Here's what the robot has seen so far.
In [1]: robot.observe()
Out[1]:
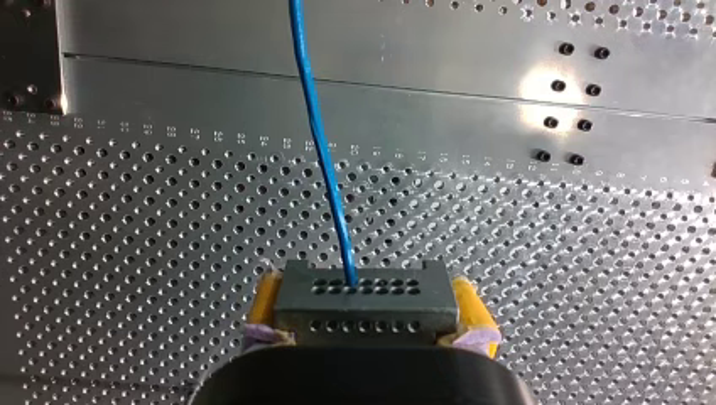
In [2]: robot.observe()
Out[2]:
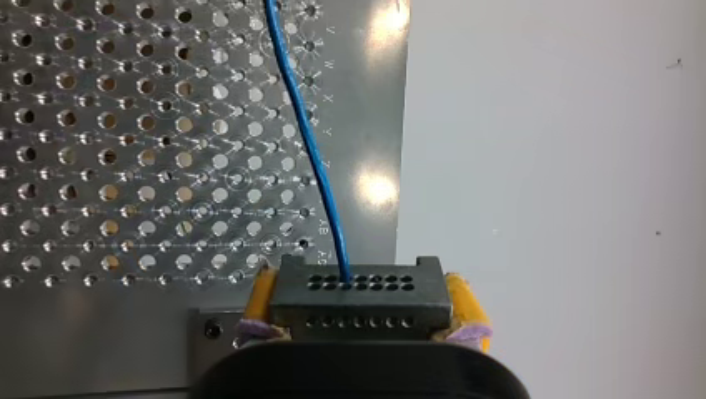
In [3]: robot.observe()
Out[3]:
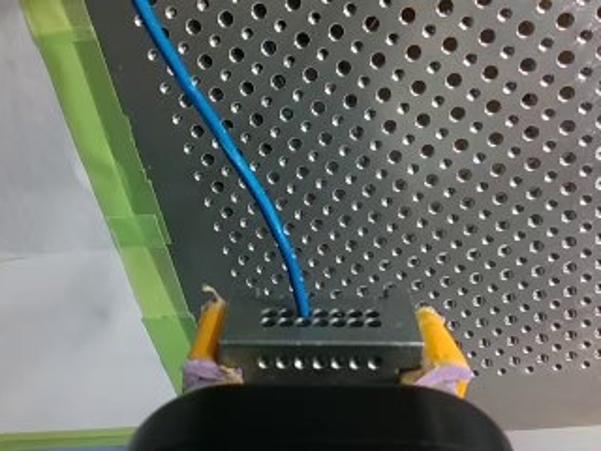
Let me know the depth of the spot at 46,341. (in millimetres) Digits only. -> 494
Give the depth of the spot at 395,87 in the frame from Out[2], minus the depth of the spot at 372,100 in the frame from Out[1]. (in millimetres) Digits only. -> -122
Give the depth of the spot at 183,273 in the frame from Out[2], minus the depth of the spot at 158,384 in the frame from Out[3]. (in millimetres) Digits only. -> -201
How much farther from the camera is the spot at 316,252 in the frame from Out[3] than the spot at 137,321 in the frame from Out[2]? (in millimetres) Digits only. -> 104
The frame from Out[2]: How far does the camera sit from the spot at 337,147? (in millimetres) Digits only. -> 310
